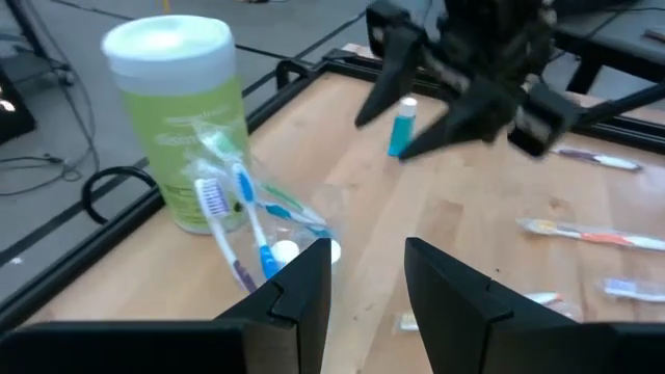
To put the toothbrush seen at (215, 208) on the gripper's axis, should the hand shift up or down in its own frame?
It's down.
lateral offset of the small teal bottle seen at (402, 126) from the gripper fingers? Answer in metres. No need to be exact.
Looks like 0.09 metres right.
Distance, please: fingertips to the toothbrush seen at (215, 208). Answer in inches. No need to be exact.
6 inches.
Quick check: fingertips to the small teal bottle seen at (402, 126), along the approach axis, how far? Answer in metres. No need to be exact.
Something like 0.40 metres.
